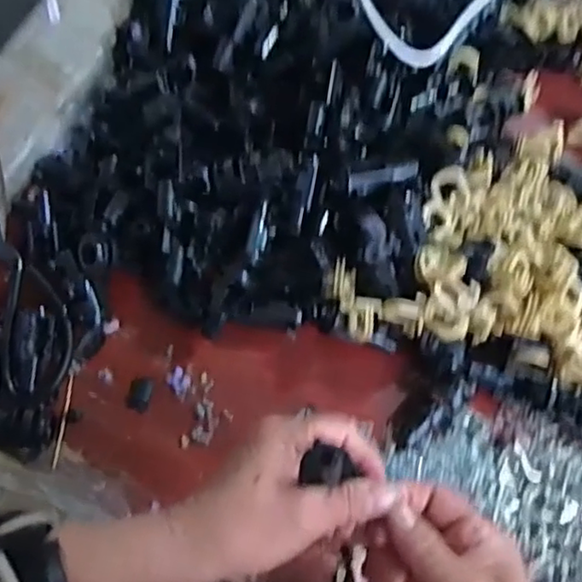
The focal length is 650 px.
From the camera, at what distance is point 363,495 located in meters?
0.320

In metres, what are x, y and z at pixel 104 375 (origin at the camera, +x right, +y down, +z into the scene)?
(-0.127, 0.058, 0.426)

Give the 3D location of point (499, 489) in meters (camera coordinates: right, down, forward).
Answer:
(0.128, 0.124, 0.428)

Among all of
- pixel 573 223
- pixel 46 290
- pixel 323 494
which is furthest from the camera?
pixel 573 223

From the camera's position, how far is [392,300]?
416 millimetres

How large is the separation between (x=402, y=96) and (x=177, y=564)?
33.9cm

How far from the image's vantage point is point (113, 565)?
11.67 inches

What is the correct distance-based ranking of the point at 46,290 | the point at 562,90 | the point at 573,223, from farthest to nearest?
the point at 562,90
the point at 573,223
the point at 46,290

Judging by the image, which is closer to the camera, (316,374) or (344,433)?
(344,433)

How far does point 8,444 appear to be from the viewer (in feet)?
1.305

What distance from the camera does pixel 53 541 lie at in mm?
304

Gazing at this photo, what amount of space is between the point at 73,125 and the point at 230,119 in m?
0.128

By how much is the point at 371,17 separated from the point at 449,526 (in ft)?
1.049

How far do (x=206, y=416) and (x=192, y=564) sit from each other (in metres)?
0.135

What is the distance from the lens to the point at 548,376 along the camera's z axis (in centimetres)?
44.6

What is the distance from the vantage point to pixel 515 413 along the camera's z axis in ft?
1.476

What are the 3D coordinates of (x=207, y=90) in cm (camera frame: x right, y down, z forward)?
(-5.9, -14.1, 44.7)

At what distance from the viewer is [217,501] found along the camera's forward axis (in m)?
0.305

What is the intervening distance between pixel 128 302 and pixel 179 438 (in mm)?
101

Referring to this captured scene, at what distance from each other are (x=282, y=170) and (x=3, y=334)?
21.5 cm

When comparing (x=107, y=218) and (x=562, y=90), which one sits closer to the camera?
(x=107, y=218)

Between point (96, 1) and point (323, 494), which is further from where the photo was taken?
point (96, 1)

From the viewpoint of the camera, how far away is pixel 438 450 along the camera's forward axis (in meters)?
0.431
